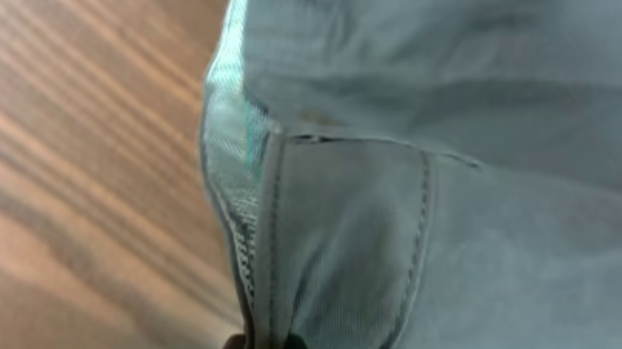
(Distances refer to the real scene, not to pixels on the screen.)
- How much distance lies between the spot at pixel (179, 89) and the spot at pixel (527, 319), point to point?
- 9.2 inches.
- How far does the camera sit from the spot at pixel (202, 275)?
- 11.1 inches.
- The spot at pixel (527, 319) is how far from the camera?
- 11.6 inches.
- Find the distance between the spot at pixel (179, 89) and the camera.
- 10.0 inches.
